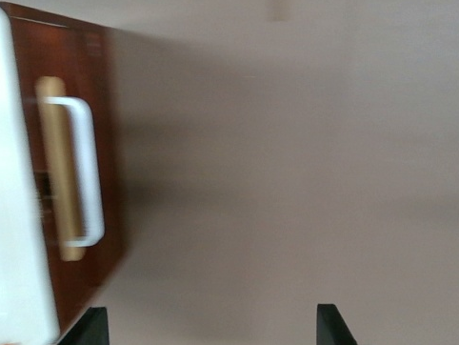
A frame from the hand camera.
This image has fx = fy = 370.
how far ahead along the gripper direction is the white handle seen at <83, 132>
239 mm
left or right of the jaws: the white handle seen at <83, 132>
left
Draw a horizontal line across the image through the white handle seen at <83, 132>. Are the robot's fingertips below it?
yes
